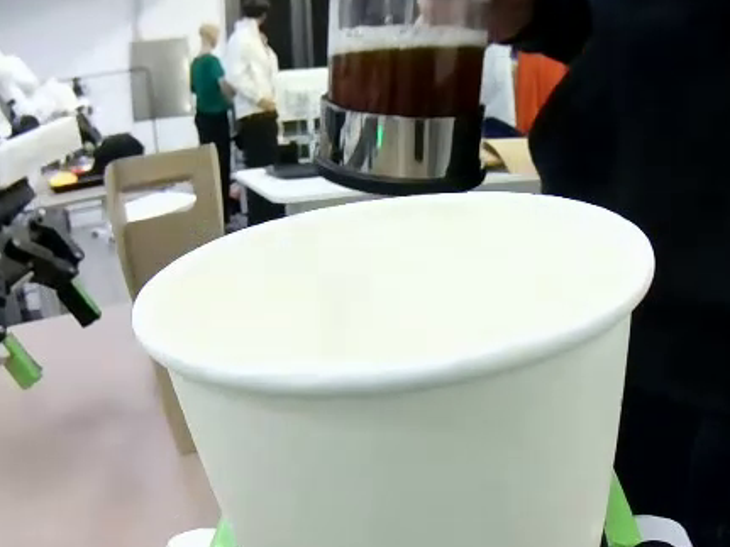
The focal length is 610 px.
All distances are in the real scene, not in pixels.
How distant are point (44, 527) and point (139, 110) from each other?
6.030 m

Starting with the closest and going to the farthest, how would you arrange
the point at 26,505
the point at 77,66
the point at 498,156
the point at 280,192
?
the point at 26,505 → the point at 280,192 → the point at 498,156 → the point at 77,66

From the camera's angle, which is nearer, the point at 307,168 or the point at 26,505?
the point at 26,505

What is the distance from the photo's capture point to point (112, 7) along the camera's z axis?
5.458m

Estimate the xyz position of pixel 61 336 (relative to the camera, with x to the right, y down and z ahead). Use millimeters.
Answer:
(-386, 74, 718)

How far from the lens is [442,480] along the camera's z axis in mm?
67

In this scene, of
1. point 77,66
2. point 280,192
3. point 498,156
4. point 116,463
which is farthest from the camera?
point 77,66

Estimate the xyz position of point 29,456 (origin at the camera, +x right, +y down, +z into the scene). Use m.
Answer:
(-0.290, 0.151, 0.458)

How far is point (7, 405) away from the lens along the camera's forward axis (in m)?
0.545

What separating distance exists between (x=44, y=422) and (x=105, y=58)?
5997 millimetres

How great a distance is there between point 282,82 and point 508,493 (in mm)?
5204

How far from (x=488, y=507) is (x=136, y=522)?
1.249 ft

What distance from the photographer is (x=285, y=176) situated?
181.7cm

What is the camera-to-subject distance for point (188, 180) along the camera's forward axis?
1.707 ft

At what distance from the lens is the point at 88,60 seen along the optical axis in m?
5.491

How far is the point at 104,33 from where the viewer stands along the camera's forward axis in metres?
5.490

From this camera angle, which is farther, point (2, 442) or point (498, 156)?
point (498, 156)

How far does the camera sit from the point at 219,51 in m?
4.614

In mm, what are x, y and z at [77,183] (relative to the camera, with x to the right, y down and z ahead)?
(-945, -303, 1866)

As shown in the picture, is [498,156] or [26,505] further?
[498,156]

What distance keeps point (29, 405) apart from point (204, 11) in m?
6.176

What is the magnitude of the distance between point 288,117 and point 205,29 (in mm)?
1026

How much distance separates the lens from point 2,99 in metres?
1.926
